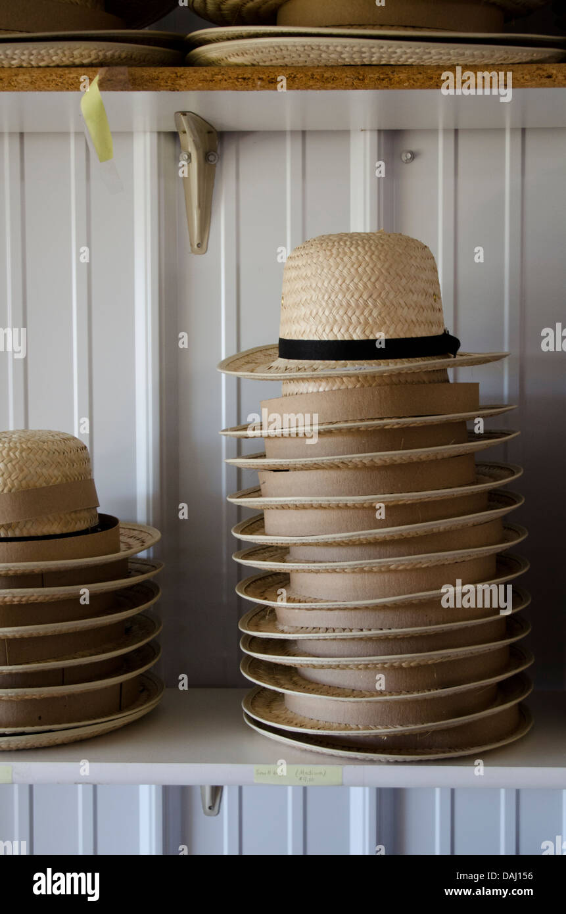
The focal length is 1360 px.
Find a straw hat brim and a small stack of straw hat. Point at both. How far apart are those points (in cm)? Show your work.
Straw hat brim: at (373, 422), depth ≈ 145.9 cm
Small stack of straw hat: at (376, 520), depth ≈ 148.3 cm
Offset across the image ≈ 10.6 cm
Depth offset = 148.3 - 145.9 = 2.4 cm
Straight-line distance = sqrt(offset across the image^2 + depth offset^2) = sqrt(10.6^2 + 2.4^2) = 10.9 cm
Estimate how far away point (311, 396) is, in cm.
148.5
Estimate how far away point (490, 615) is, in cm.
151.6
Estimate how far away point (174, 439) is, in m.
1.839
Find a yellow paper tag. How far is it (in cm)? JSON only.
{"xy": [97, 121], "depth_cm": 152.8}
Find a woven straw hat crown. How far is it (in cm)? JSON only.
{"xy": [360, 288], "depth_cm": 149.0}
